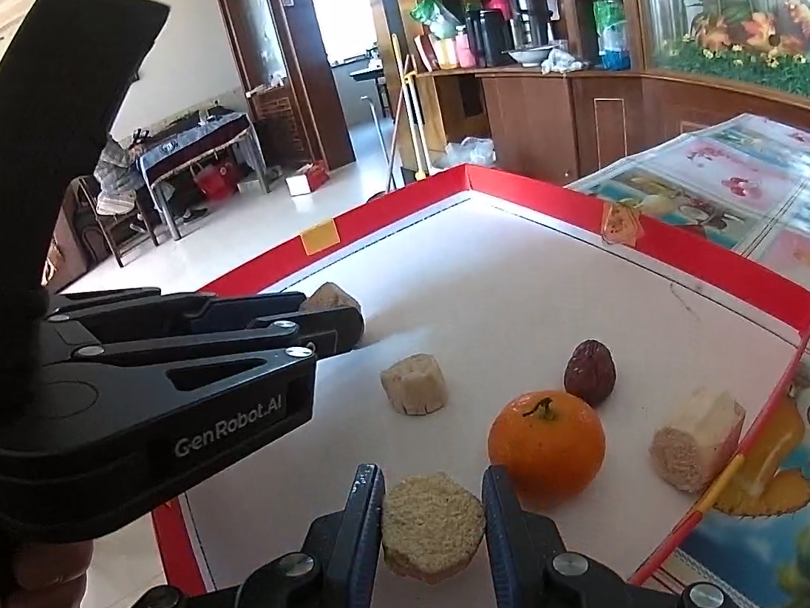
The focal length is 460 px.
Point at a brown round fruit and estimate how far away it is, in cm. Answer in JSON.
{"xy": [591, 375], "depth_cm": 15.8}
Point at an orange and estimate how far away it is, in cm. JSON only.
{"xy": [550, 438], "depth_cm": 12.1}
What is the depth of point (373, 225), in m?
0.300
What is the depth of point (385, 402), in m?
0.185
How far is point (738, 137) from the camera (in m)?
0.414
